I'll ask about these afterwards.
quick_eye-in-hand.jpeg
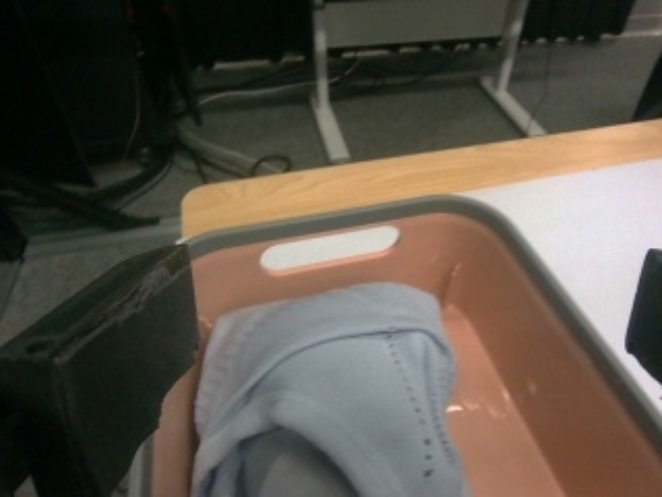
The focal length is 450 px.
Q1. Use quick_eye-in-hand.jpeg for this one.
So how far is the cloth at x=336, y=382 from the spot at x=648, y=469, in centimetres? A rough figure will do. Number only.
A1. 13

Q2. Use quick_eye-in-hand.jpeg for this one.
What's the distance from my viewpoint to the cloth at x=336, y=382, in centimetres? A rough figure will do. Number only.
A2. 18

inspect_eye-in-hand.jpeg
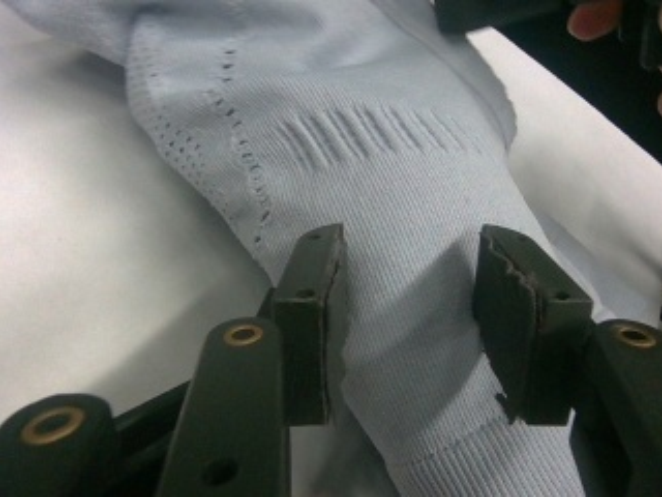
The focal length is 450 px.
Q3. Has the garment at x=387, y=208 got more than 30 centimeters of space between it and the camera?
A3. no

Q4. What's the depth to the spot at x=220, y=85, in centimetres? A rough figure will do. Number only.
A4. 14

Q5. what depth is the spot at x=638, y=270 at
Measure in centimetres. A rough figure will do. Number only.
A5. 25

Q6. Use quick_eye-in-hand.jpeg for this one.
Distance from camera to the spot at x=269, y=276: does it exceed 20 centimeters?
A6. yes

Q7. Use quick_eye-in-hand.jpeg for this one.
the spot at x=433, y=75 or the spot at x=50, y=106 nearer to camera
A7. spot at x=50, y=106

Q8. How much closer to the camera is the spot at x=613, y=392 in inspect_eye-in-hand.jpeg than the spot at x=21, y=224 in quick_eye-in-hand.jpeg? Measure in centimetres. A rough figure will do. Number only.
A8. 124

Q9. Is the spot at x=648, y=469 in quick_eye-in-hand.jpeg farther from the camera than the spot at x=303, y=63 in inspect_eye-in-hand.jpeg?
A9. yes

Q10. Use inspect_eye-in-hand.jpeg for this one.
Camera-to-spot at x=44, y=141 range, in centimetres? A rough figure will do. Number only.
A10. 16

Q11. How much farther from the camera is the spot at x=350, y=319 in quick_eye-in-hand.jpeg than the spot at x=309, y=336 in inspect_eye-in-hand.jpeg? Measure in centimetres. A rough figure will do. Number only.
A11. 13

